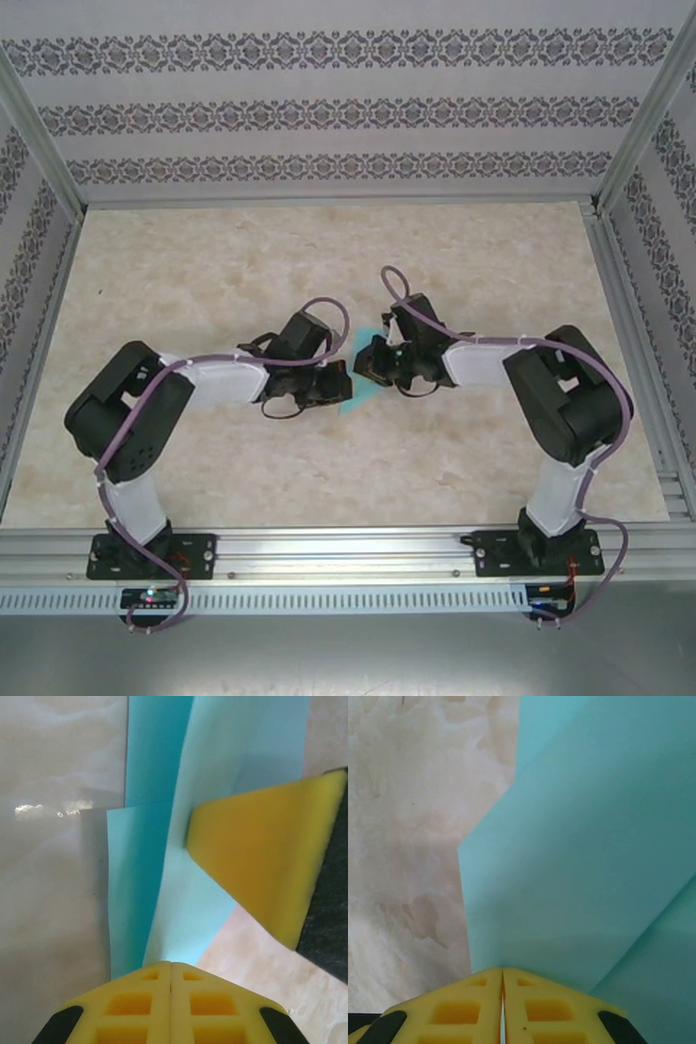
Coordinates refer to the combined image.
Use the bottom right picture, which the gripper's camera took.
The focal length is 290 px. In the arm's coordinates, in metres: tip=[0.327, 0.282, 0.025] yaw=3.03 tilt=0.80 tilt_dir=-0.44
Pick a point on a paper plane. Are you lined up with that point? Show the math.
Paper plane: pixel (596, 841)
Going straight down, the gripper lands at: (533, 963)
Gap right in the image ≈ 0.024 m
Gap up in the image ≈ 0.046 m
Image right, in the arm's axes = (cos(yaw), sin(yaw)) = (cos(3.03), sin(3.03)) = (-0.994, 0.111)
Image up, in the arm's axes = (-sin(yaw), cos(yaw)) = (-0.111, -0.994)
Move = gap right × image right + gap up × image up = 0.024 × (-0.994, 0.111) + 0.046 × (-0.111, -0.994) = (-0.029, -0.043) m
Goal = tip + move = (0.327, 0.282) + (-0.029, -0.043) = (0.298, 0.239) m
Distance to move = √((-0.029)² + (-0.043)²) = 0.052 m
Lined up (within 0.02 m)? 0.052 ≥ 0.02, so no
